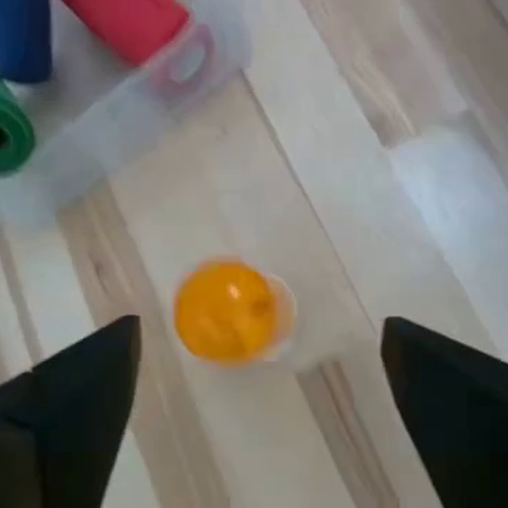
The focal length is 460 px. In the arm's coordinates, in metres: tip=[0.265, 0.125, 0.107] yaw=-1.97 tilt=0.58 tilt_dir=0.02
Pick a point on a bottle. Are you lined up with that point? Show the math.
Bottle: pixel (226, 311)
Spot straight below the gripper: (306, 334)
Offset right in the image ≈ -0.018 m
Offset up in the image ≈ 0.007 m
Image right, in the arm's axes = (cos(yaw), sin(yaw)) = (cos(-1.97), sin(-1.97)) = (-0.389, -0.921)
Image up, in the arm's axes = (-sin(yaw), cos(yaw)) = (0.921, -0.389)
Move = offset right × image right + offset up × image up = -0.018 × (-0.389, -0.921) + 0.007 × (0.921, -0.389) = (0.013, 0.014) m
New position = tip + move = (0.265, 0.125) + (0.013, 0.014) = (0.278, 0.139) m
Distance to move = √(0.013² + 0.014²) = 0.019 m
Lined up (within 0.02 m)? 0.019 < 0.02, so yes
